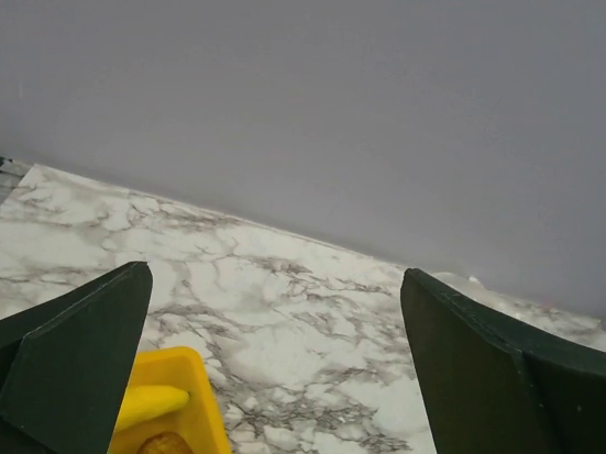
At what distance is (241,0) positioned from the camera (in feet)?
1.64

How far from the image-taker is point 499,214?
2.409ft

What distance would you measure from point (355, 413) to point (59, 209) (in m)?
0.47

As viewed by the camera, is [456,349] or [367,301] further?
[367,301]

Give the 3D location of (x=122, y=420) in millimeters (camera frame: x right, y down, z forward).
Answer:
(-148, 159, 347)

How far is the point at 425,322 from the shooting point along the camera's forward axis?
0.403 feet

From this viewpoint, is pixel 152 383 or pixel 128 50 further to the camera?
pixel 128 50

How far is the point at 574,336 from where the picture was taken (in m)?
0.85

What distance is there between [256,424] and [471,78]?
20.00 inches

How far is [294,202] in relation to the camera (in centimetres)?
69.8

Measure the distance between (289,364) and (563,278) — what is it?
0.62m

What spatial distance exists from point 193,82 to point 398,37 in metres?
0.27

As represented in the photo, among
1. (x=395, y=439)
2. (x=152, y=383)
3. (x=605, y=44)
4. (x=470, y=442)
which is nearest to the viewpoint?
(x=470, y=442)

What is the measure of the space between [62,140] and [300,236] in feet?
1.29

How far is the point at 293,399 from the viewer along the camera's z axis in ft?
1.64

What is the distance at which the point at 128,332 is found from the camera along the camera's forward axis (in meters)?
0.13

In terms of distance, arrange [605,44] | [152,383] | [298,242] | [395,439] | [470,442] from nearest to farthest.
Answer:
[470,442]
[152,383]
[395,439]
[605,44]
[298,242]

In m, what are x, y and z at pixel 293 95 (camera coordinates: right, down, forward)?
(-0.014, -0.178, 0.580)

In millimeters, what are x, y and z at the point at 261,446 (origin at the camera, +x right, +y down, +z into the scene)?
(-44, 229, 445)

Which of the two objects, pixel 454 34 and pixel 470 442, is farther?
pixel 454 34

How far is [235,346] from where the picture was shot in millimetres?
522

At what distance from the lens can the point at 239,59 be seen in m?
0.55

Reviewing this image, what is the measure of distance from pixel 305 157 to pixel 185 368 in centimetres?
35.3
